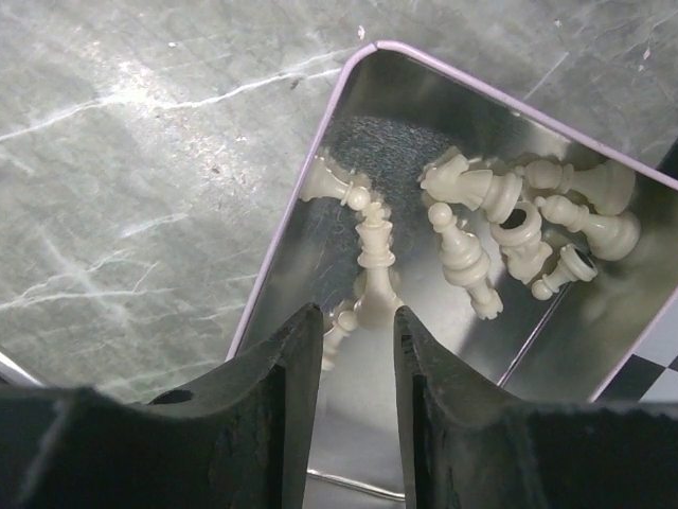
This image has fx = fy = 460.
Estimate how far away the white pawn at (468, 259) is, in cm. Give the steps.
Physical size ≈ 1.6 cm
Endpoints: (443, 267), (486, 254)
Size in the image = √((486 - 443)² + (267 - 254)²) = 45 px
Distance from the camera = focal length × physical size / size in the image = 460 × 1.6 / 45 = 16.4 cm
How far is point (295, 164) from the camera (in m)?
0.164
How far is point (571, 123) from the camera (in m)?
0.162
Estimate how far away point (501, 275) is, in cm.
18.1
